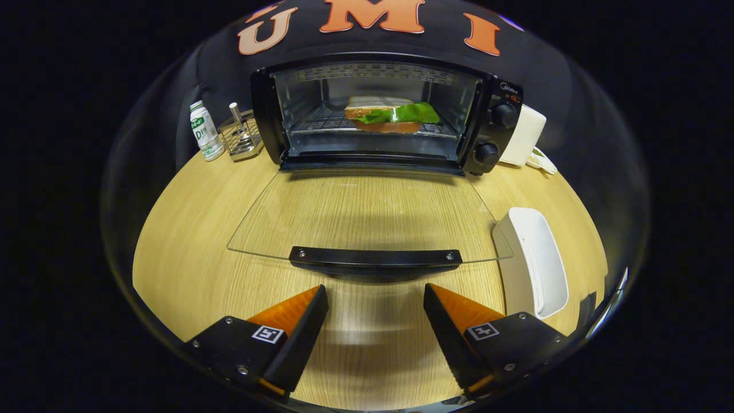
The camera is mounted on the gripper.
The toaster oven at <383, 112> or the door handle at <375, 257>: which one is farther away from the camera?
toaster oven

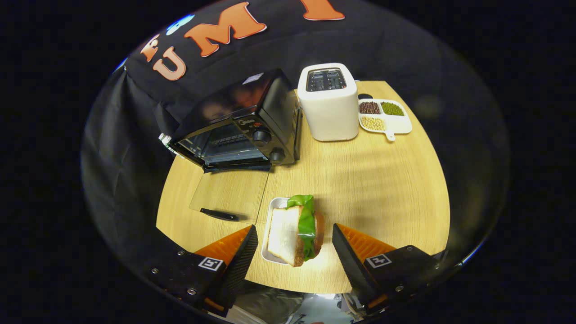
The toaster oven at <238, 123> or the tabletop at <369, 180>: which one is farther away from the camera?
tabletop

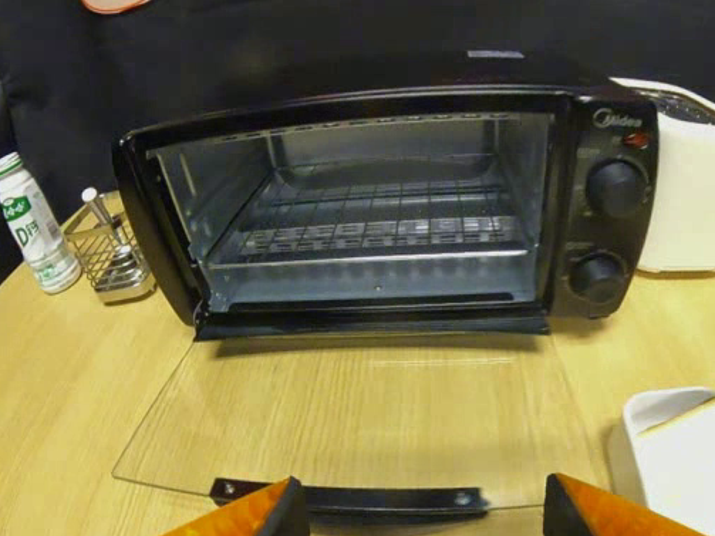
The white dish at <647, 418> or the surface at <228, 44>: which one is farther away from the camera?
surface at <228, 44>

